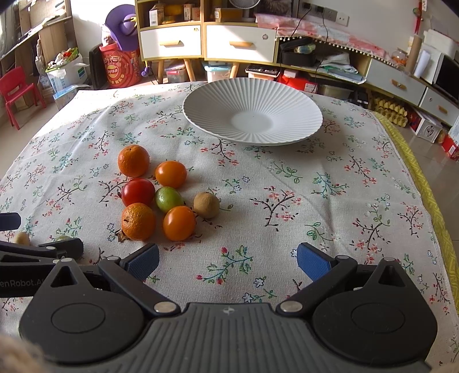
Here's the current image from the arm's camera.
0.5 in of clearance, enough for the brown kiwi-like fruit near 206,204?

No

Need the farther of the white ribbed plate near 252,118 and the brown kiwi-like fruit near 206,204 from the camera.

The white ribbed plate.

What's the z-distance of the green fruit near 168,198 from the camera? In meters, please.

0.210 m from the camera.

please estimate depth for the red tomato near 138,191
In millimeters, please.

It's roughly 209 mm from the lens.

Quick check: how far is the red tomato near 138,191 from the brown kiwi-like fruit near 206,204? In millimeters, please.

It comes to 74 mm.

